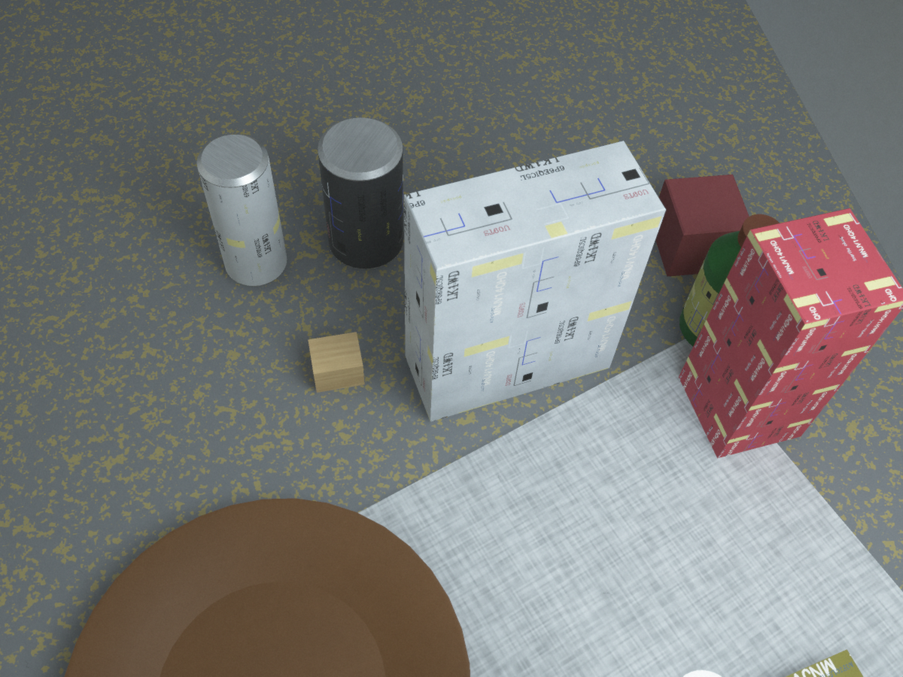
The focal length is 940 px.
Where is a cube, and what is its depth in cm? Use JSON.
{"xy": [697, 220], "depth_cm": 77.9}
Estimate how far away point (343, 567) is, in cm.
65.9
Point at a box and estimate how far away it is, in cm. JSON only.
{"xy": [788, 329], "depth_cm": 58.4}
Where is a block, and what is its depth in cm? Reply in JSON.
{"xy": [336, 362], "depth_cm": 72.9}
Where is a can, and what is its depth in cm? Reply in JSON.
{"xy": [363, 192], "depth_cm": 72.4}
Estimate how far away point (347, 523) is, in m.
0.667
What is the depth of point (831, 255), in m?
0.593
